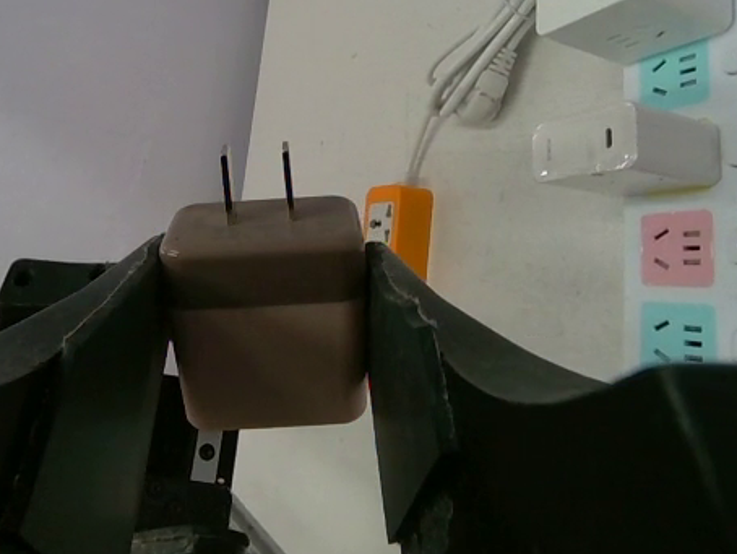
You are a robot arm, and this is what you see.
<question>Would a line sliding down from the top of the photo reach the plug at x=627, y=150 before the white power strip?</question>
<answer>Yes</answer>
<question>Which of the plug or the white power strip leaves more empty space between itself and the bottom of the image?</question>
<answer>The plug</answer>
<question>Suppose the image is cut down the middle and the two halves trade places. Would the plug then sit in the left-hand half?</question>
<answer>Yes</answer>
